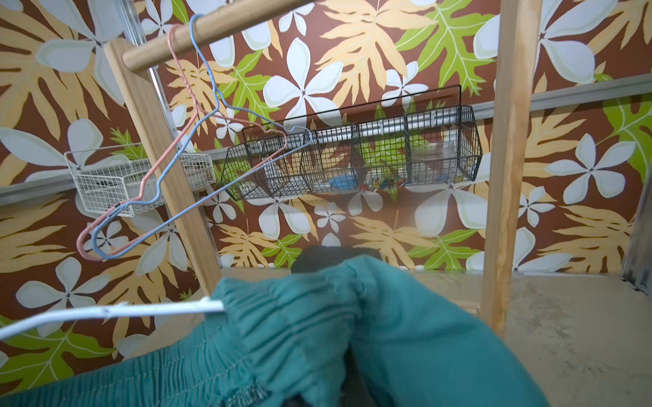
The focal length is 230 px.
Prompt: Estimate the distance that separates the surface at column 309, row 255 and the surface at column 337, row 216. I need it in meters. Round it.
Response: Close to 0.14 m.

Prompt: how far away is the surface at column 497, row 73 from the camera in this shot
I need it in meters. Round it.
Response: About 0.24 m.

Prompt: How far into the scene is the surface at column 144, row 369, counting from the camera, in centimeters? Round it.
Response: 16 cm from the camera.

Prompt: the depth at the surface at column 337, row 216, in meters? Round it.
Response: About 0.70 m.

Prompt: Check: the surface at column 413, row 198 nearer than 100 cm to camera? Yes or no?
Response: yes

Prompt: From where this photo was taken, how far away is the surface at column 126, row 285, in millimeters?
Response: Depth: 616 mm.

